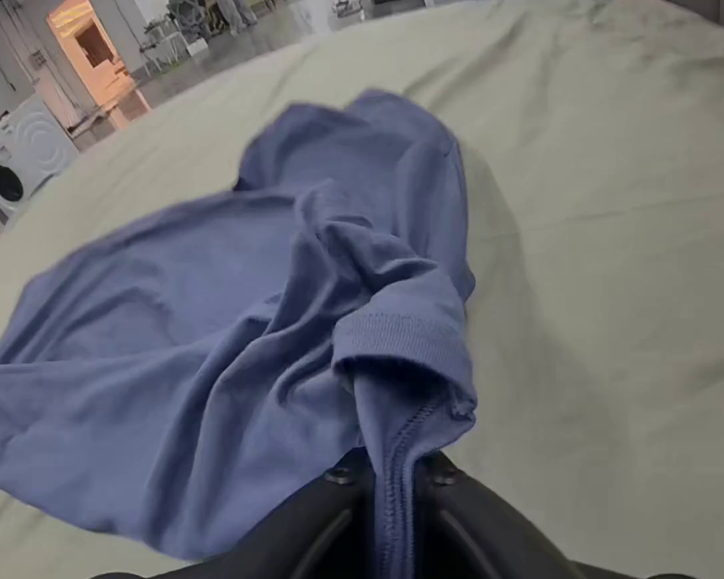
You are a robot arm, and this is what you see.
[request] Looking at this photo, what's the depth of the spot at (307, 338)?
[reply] roughly 18.6 cm
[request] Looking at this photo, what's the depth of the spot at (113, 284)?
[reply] roughly 32.2 cm
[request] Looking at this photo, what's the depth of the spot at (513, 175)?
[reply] roughly 25.4 cm
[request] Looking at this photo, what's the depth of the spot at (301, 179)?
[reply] roughly 30.0 cm
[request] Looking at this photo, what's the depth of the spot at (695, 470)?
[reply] roughly 11.1 cm
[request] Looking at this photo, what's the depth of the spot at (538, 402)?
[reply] roughly 15.9 cm
